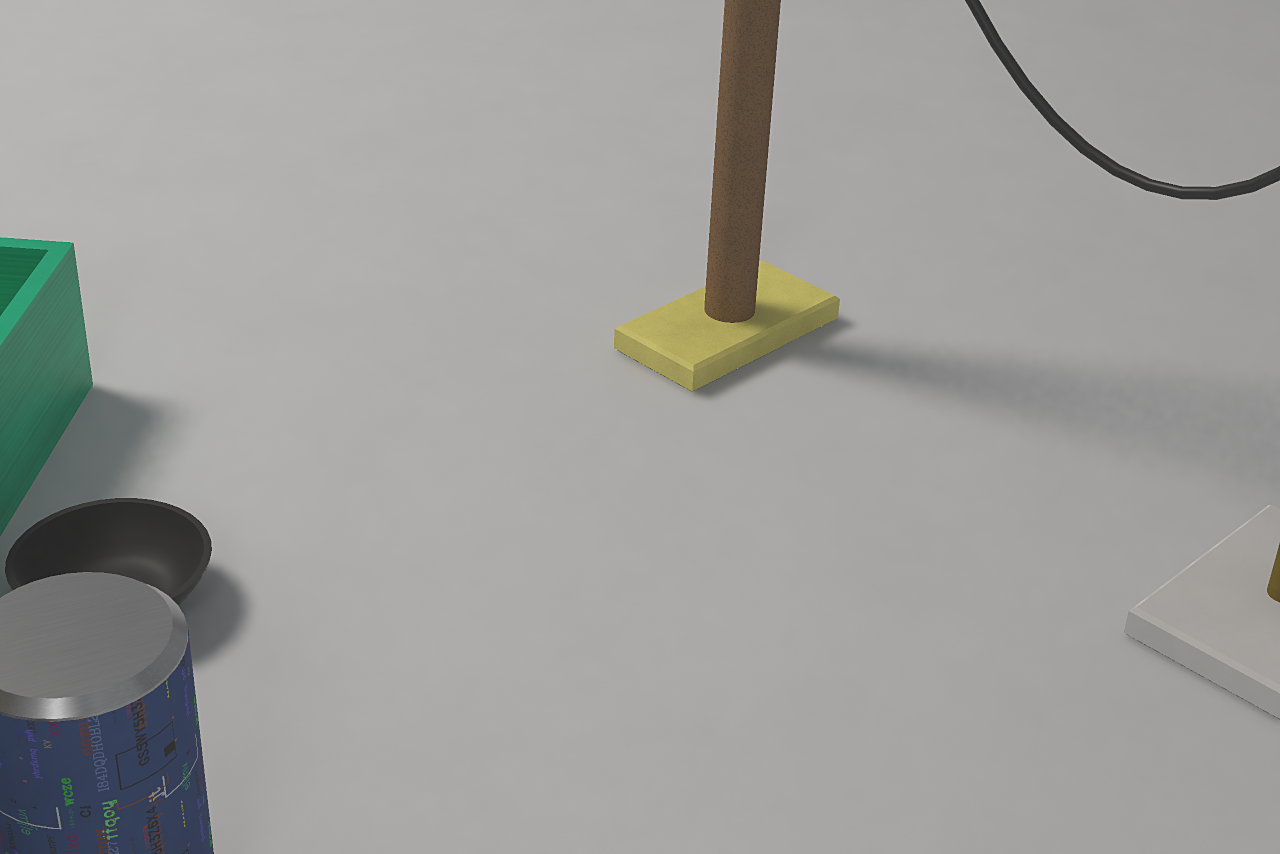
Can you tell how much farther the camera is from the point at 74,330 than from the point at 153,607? 299 millimetres farther.
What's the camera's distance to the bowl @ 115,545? It's about 779 millimetres away.
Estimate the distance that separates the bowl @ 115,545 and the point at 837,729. About 303 millimetres apart.
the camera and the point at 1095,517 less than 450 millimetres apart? No.
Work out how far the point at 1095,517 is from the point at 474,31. ~629 millimetres
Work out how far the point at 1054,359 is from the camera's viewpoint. Around 952 millimetres.
